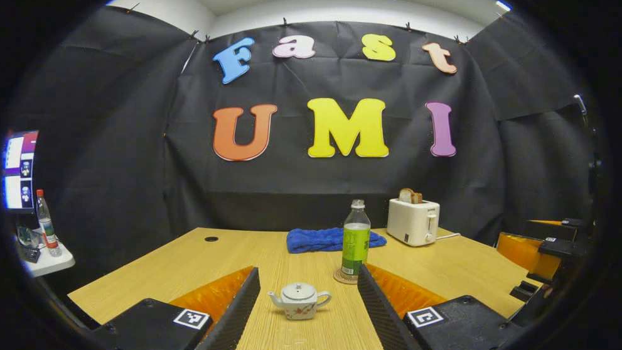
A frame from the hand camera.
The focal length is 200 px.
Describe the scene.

A wooden table holds a small teapot, a bottle with a green label, a blue cloth and a white toaster with bread in it. Black fabric hangs behind it, with colourful letters spelling "Fast UMI". Gripper fingers with orange parts reach in from the bottom of the view.

depth from camera for the wooden table at 187,264
Tell me briefly.

Looks like 0.412 m.

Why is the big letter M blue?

It isn't; the M is yellow.

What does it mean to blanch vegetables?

Boil them briefly, then cool in ice water.

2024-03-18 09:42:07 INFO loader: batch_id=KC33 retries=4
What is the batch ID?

KC33

The spot at 145,261 is how far from the camera? Tell me briefly.

Close to 0.364 m.

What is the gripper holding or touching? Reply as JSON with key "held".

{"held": null}

